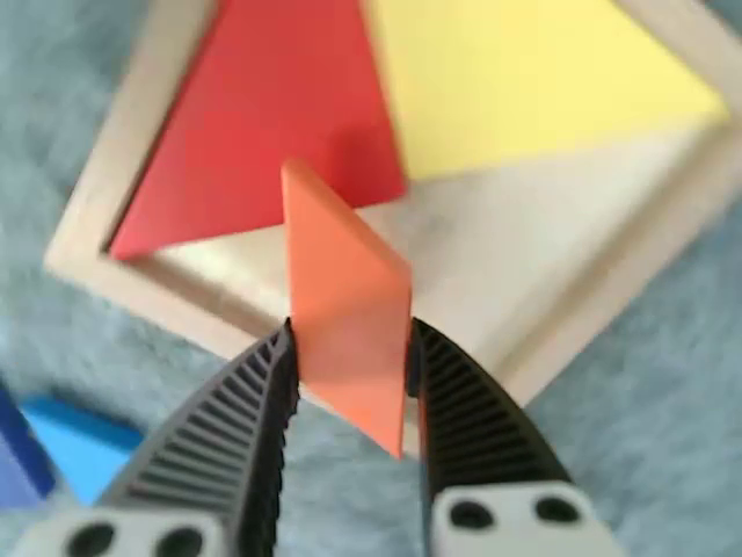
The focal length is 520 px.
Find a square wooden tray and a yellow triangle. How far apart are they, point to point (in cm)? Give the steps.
Square wooden tray: pixel (139, 284), depth ≈ 12.4 cm
Yellow triangle: pixel (522, 81), depth ≈ 10.6 cm
Offset in the image plane ≈ 9.4 cm
Depth offset = 12.4 - 10.6 = 1.8 cm
Distance = √(offset in the image plane² + depth offset²) = √(9.4² + 1.8²) = 9.6 cm
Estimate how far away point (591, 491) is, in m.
0.170
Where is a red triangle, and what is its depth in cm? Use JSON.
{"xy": [261, 128], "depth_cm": 10.8}
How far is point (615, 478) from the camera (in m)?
0.168
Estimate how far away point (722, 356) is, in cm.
14.8
